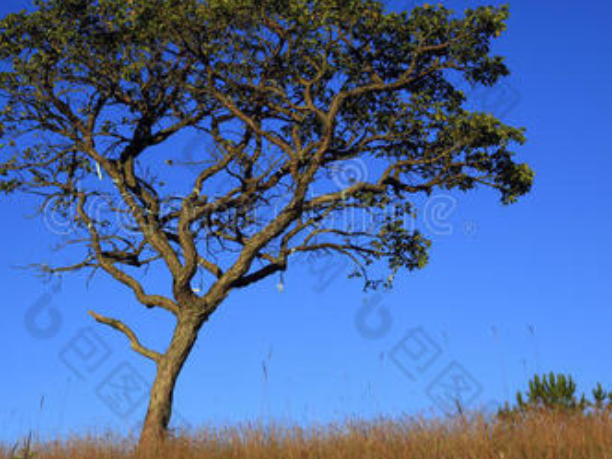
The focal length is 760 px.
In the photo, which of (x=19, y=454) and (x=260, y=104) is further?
(x=260, y=104)

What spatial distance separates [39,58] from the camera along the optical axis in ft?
52.8

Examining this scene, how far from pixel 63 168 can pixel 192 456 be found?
32.6 ft

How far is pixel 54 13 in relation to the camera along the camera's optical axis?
15973 mm

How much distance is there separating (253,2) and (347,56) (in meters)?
2.44

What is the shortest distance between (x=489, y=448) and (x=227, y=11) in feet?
32.6

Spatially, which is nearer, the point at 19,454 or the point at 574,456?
the point at 574,456

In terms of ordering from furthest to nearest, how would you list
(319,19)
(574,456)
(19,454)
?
(319,19) → (19,454) → (574,456)

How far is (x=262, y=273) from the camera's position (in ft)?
54.1

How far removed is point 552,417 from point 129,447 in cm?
604

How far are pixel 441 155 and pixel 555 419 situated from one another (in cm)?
729

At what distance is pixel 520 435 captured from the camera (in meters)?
9.82

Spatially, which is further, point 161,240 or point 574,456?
point 161,240

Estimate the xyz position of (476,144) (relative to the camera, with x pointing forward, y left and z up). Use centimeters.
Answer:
(1660, -368, 186)

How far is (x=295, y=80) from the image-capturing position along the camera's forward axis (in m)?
16.4

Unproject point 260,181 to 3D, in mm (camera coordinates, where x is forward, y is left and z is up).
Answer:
(17341, 1053, 1116)

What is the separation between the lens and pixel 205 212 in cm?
1714

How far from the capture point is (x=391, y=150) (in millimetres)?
17713

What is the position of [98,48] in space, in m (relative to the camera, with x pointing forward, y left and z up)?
(16.37, 4.61, 4.02)

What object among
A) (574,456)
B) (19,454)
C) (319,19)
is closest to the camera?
(574,456)

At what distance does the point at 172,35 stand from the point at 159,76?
49.6 inches

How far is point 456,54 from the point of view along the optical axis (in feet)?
54.8

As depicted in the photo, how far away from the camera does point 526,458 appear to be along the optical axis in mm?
8726
